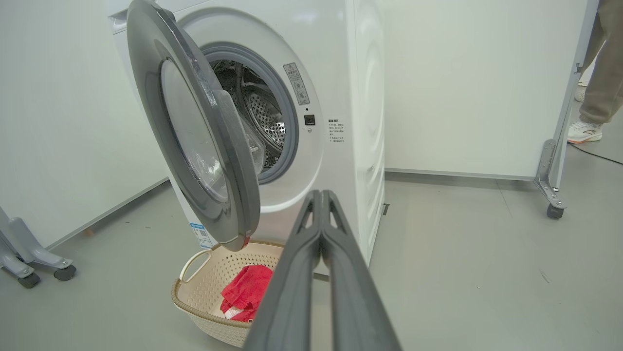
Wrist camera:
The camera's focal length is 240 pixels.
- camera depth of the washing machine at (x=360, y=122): 0.467 m
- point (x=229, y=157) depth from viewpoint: 0.301 m
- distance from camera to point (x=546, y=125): 0.739 m
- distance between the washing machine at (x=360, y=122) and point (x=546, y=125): 0.731 m
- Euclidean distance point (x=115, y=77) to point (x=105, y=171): 0.438 m
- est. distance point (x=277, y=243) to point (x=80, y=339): 0.570 m
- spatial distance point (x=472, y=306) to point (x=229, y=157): 0.622 m
